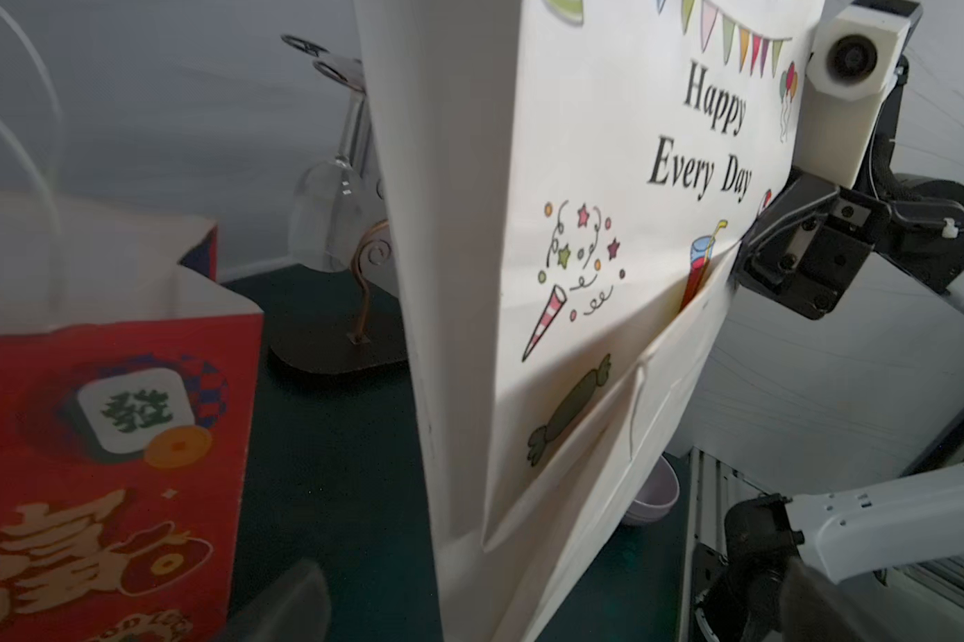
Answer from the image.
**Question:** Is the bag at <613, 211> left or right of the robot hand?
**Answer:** right

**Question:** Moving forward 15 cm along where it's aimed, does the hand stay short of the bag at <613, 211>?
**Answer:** no

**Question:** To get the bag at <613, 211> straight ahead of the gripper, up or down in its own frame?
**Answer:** up

